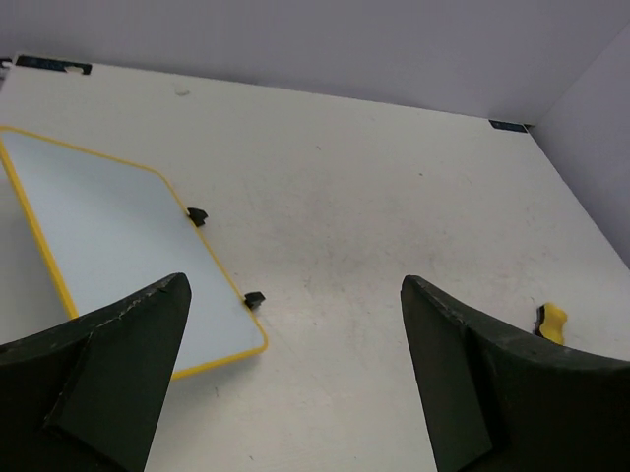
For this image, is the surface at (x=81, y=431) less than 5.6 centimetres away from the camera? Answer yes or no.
No.
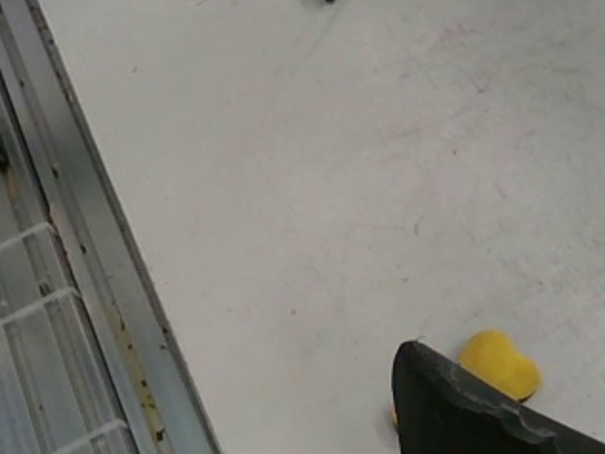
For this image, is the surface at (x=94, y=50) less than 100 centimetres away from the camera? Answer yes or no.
Yes.
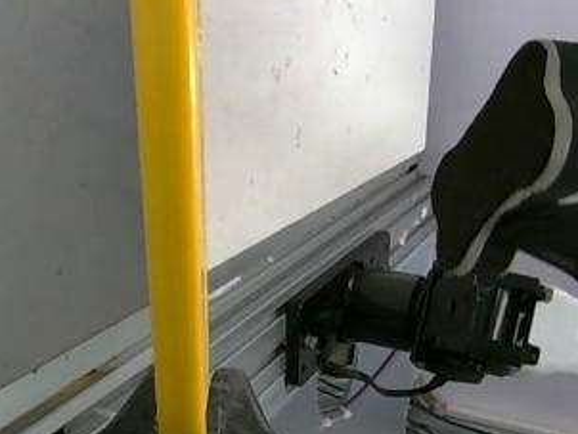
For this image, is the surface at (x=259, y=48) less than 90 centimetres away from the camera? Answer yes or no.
Yes.
